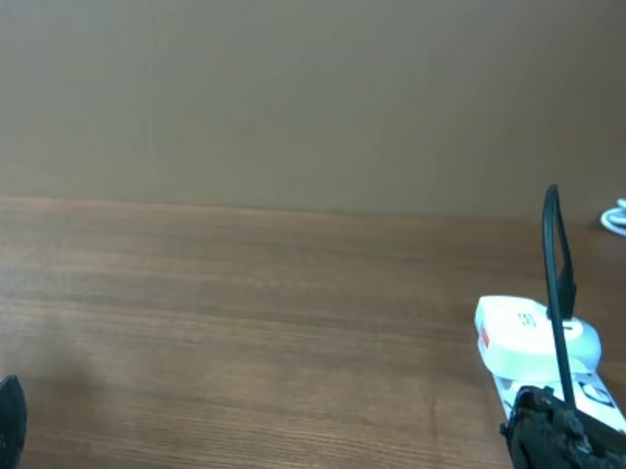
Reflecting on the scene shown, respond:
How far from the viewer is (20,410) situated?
9.0 cm

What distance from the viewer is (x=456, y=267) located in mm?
531

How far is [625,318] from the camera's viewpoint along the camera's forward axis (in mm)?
465

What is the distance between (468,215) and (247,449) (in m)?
0.437

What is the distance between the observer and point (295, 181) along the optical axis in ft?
2.080

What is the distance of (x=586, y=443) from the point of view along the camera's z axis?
0.077 metres

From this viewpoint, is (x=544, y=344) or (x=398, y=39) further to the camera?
(x=398, y=39)

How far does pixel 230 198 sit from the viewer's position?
647 mm

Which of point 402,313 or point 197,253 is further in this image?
point 197,253

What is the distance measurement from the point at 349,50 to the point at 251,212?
225mm

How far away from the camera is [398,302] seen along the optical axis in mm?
467

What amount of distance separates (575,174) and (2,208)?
2.343 ft

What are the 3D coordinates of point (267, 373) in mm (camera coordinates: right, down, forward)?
(-35, 103, 374)

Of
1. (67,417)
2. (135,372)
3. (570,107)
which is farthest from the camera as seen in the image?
(570,107)

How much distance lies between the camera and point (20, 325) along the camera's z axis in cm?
40.6

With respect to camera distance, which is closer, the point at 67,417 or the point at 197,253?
the point at 67,417

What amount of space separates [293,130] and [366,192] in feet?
0.393

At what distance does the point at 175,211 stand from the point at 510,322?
424 mm

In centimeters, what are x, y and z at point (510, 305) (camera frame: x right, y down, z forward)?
(13.7, 5.0, 36.7)

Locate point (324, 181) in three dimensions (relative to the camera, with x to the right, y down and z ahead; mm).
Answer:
(13, -66, 633)

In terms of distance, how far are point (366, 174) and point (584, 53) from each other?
26.3 cm

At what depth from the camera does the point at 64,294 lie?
0.450 m

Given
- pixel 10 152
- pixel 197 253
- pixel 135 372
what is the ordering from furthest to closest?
pixel 10 152 → pixel 197 253 → pixel 135 372
